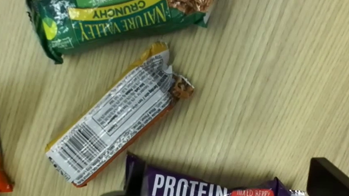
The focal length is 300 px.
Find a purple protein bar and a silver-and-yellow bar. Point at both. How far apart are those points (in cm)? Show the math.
Purple protein bar: at (189, 189), depth ≈ 22.5 cm
Silver-and-yellow bar: at (112, 116), depth ≈ 21.4 cm
Difference in the image plane ≈ 7.8 cm
Depth difference = 22.5 − 21.4 = 1.1 cm
Total distance = √(difference in the image plane² + depth difference²) = √(7.8² + 1.1²) = 7.9 cm
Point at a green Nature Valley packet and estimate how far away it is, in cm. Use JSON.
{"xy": [120, 22], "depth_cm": 20.1}
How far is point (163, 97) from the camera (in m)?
0.213
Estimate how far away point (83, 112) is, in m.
0.221
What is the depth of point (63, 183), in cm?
25.5
